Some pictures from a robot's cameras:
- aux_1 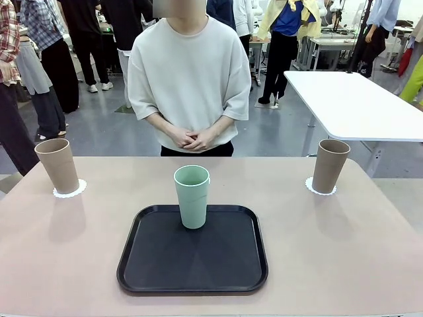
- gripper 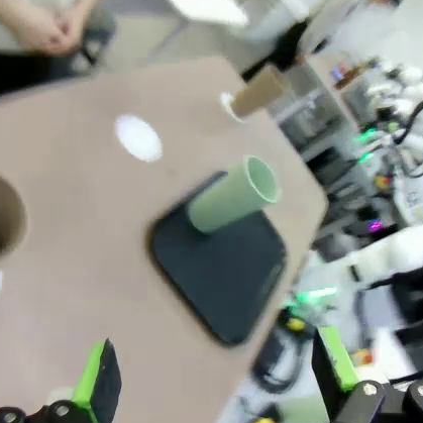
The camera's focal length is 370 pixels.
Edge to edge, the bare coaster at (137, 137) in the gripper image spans 4.4 inches.
